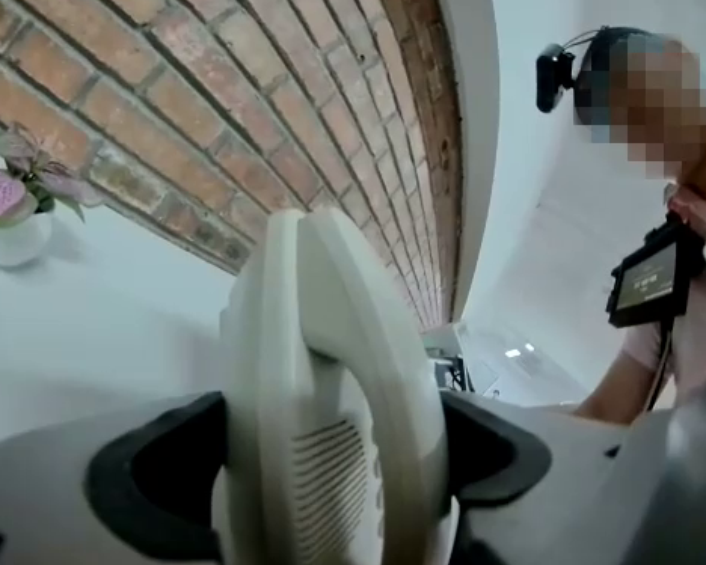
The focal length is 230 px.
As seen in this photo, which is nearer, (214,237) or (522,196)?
(214,237)

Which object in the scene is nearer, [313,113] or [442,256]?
[313,113]

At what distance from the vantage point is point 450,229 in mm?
968

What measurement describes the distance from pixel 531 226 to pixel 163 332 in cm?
303.9

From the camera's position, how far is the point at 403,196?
596mm

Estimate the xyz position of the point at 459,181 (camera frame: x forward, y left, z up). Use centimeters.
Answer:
(76.9, -39.4, 36.7)

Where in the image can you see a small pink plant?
[11, 204]

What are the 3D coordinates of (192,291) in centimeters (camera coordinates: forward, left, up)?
(26.4, 21.7, -1.2)

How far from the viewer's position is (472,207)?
806 millimetres

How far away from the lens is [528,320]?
9.430ft

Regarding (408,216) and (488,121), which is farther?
(408,216)

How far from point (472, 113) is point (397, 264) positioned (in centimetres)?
51.3

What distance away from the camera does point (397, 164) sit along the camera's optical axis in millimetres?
507

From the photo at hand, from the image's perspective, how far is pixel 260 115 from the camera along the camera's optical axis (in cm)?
25.6

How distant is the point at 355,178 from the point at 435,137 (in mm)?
293

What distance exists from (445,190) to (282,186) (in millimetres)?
606

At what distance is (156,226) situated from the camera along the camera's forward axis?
9.42 inches

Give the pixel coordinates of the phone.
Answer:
(328, 353)

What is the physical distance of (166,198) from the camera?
0.231 meters
